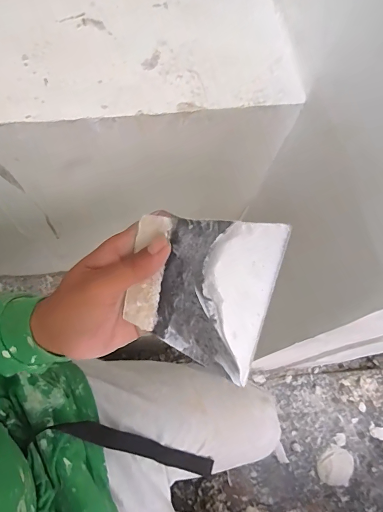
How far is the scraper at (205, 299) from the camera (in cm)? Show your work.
Edge pixels: (282, 223), (235, 383)
True span ≈ 11.3 cm
Span in the image = √((282 - 235)² + (383 - 223)²) = 167 px
Focal length ≈ 350 px
Depth = focal length × true span / span in the image = 350 × 11.3 / 167 = 23.7 cm
